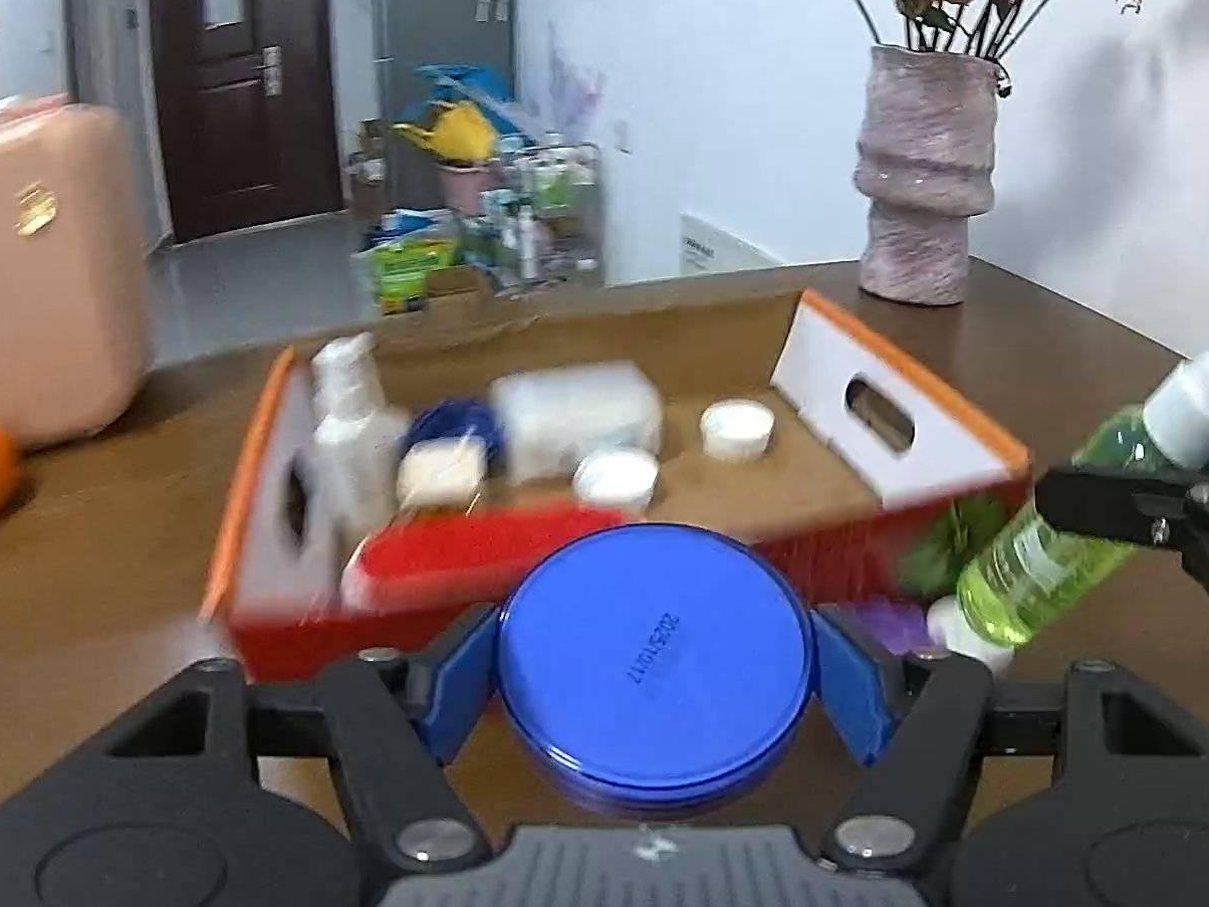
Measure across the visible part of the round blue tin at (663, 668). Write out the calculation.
True size: about 5.3 cm
Edge pixels: (498, 668), (811, 668)
Size in the image = 811 - 498 = 313 px
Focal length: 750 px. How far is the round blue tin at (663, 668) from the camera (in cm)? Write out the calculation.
Distance from the camera = focal length * true size / size in the image = 750 * 5.3 / 313 = 12.7 cm
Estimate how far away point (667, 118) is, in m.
1.597
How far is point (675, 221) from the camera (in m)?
1.656
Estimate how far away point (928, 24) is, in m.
0.525
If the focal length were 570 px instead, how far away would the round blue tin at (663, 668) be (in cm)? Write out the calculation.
Distance from the camera = focal length * true size / size in the image = 570 * 5.3 / 313 = 9.7 cm
